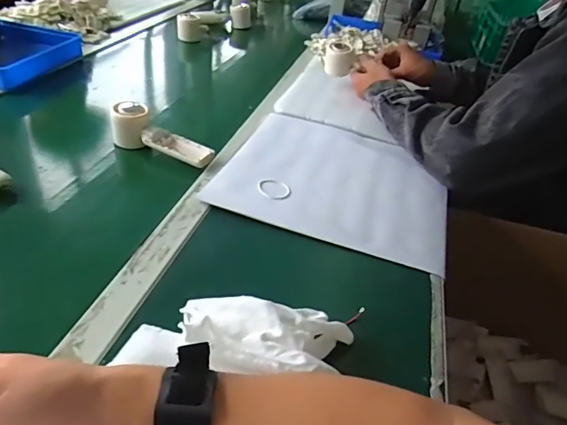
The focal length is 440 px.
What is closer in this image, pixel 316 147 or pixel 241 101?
pixel 316 147

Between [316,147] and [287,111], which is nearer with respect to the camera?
[316,147]

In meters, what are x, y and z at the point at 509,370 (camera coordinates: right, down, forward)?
(0.445, 0.312, 0.860)

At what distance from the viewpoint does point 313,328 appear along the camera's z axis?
39.1 cm

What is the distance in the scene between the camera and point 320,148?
704 millimetres

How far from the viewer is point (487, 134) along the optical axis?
60.5 cm

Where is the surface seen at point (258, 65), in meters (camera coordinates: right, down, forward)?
(-0.100, -0.581, 1.731)

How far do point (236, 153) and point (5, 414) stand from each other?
1.580 feet

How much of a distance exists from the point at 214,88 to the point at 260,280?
1.366 metres

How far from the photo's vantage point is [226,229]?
0.535 meters

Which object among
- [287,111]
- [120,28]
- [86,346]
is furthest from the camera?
[120,28]

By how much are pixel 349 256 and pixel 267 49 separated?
1445 millimetres

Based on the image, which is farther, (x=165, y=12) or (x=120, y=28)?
(x=165, y=12)

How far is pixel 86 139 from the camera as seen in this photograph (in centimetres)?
126.2

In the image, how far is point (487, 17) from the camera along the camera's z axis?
1707 mm

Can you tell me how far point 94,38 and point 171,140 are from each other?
1.743ft

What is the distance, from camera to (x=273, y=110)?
2.681 ft

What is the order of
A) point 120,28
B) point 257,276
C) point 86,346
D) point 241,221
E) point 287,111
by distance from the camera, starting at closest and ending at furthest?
point 86,346
point 257,276
point 241,221
point 287,111
point 120,28

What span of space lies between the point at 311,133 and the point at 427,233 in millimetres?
280

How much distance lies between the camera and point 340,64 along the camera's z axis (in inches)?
36.05

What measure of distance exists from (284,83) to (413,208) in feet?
1.446

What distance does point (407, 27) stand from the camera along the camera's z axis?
44.57 inches

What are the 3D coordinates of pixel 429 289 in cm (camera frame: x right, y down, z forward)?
(16.7, 8.8, 49.9)
